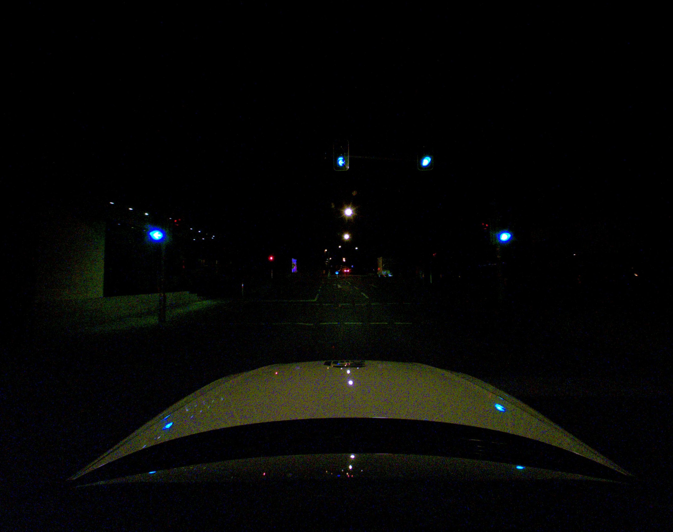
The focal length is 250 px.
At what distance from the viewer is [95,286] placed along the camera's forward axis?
683cm

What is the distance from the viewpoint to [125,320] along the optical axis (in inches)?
288

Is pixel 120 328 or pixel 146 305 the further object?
pixel 146 305

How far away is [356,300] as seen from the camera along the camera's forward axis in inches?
477

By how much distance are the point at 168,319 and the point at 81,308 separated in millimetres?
1925

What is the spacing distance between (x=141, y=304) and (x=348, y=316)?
271 inches

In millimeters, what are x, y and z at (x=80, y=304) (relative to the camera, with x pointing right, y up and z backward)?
(-6667, -1016, -6440)

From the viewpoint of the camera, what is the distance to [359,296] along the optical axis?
46.3 feet

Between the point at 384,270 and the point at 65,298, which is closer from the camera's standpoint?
the point at 65,298

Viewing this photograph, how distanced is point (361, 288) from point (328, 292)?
3.69m

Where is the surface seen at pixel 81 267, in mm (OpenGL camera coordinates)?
(-6690, -69, -6474)

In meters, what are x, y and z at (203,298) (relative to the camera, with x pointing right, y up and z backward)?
(-6.45, -1.55, -11.83)

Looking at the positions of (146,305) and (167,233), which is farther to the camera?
(146,305)

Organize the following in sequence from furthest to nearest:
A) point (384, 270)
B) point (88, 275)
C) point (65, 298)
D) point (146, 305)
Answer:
point (384, 270) → point (146, 305) → point (88, 275) → point (65, 298)

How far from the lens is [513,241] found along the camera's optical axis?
90.6ft

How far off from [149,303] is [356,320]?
23.6ft

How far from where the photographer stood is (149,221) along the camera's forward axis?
28.1ft

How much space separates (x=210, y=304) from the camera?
35.5ft

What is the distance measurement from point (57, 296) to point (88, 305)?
0.79 m

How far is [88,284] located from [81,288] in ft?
0.62

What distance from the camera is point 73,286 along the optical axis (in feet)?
20.6

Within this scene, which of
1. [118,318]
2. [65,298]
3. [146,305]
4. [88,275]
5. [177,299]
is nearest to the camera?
[65,298]

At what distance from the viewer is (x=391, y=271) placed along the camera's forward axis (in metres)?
31.2
